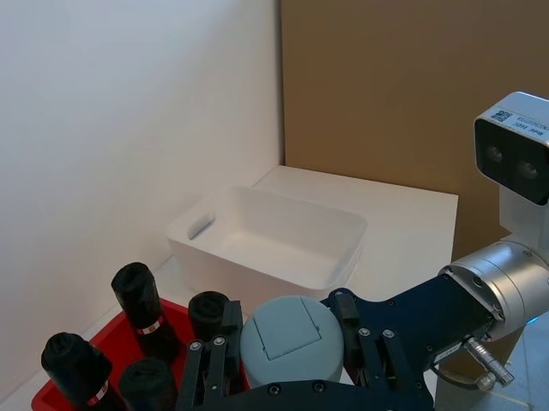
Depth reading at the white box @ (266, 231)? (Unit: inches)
26.8
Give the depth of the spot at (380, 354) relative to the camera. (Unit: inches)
6.1
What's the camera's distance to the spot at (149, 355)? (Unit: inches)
17.2
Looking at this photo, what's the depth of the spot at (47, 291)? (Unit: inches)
18.0
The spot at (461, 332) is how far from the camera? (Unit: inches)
8.1
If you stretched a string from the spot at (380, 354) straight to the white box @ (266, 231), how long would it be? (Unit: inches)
20.9
